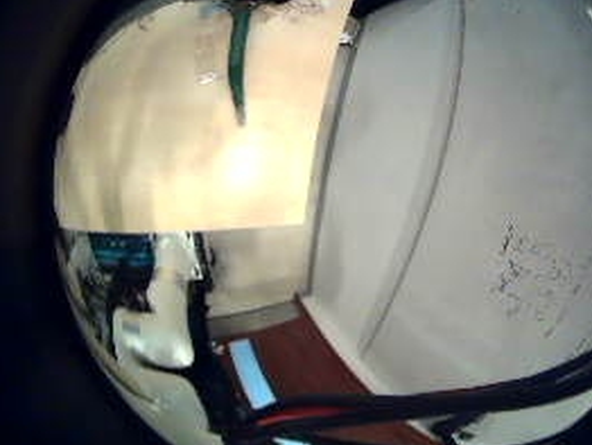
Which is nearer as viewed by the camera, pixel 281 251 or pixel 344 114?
pixel 344 114

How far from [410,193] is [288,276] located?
132.5 centimetres

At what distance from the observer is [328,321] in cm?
143.5

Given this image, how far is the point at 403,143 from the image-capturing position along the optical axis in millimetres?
591

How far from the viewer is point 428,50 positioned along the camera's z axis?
13.68 inches

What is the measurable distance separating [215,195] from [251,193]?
0.287 ft

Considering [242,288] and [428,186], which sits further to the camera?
[242,288]

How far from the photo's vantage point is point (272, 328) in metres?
1.493

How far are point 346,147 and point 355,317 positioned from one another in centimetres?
117.5

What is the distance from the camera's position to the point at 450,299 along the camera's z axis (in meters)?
0.454

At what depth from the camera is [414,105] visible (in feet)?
1.620

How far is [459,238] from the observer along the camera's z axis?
41.0cm

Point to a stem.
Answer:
[236,55]

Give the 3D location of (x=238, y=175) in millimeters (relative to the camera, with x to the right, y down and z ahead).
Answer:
(-140, -106, 402)

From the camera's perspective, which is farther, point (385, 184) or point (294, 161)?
point (385, 184)

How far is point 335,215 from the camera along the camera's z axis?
1.183m

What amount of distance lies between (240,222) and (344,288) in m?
0.980

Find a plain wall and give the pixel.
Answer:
(444, 163)

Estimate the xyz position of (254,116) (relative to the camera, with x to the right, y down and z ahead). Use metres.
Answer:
(-0.109, -0.230, 0.350)
